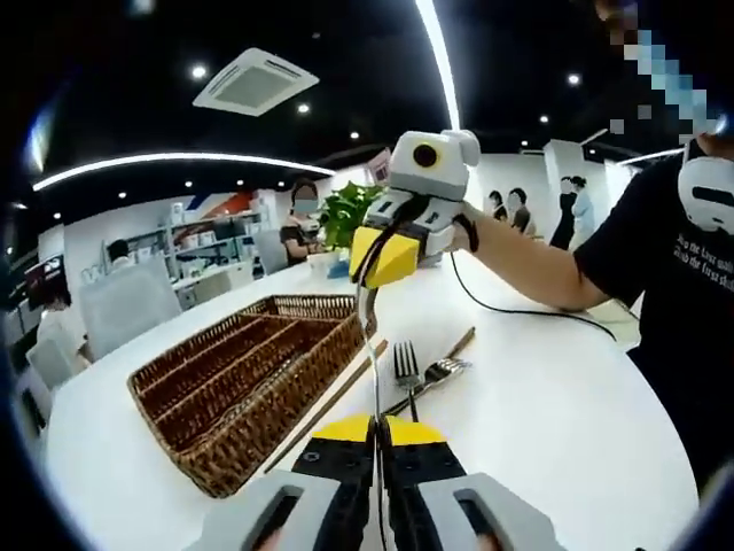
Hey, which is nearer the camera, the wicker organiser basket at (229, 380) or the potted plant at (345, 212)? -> the wicker organiser basket
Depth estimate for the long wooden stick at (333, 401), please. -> 9.0 inches
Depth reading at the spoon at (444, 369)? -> 9.4 inches
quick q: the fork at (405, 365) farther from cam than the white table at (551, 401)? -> yes
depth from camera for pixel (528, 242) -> 12.1 inches
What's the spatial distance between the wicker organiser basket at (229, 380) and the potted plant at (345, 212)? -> 23.8 inches
